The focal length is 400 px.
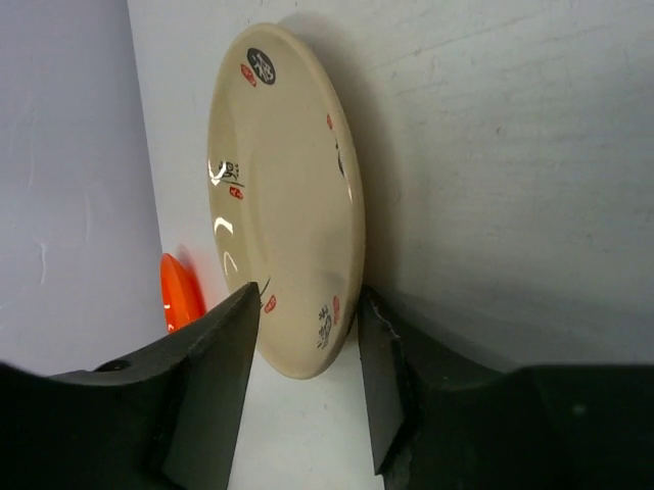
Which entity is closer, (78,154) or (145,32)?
(145,32)

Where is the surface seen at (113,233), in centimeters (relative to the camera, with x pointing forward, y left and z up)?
(55.9, 30.0, 2.5)

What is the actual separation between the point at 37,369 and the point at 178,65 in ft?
1.524

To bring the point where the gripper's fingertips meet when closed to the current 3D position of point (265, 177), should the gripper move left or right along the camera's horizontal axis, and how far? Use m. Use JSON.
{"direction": "left", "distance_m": 0.023}

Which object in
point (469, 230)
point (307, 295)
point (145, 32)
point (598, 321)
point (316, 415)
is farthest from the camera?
point (145, 32)

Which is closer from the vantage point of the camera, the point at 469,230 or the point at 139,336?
the point at 469,230

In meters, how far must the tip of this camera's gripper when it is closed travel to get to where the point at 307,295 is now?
0.022

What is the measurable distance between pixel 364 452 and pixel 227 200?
14.1 centimetres

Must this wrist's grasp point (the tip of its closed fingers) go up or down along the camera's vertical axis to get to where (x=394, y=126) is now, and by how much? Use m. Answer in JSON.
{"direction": "up", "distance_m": 0.054}

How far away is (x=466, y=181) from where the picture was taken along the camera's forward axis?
0.328 ft

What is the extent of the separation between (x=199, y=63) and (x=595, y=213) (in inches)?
10.70

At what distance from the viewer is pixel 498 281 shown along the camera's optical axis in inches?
3.80

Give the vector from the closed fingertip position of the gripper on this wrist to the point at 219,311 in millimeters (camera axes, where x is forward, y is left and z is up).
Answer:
(-36, 24, -1)

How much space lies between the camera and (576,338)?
0.270 feet

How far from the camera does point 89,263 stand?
549 millimetres

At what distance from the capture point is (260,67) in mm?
156

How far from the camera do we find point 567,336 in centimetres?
8.4

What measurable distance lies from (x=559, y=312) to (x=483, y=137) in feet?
0.141

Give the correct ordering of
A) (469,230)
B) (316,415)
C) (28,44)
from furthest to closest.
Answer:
1. (28,44)
2. (316,415)
3. (469,230)

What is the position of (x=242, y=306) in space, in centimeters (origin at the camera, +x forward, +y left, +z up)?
(12.1, 2.6, -1.7)

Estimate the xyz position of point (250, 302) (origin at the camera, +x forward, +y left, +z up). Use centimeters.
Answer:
(13.1, 2.5, -1.7)

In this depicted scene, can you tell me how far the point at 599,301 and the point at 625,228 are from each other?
0.015m

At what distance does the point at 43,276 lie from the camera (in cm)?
52.3

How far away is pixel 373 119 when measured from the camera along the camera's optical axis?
0.126 metres

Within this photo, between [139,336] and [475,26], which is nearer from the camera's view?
[475,26]

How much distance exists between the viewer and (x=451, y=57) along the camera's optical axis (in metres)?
0.098

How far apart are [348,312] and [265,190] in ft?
0.274
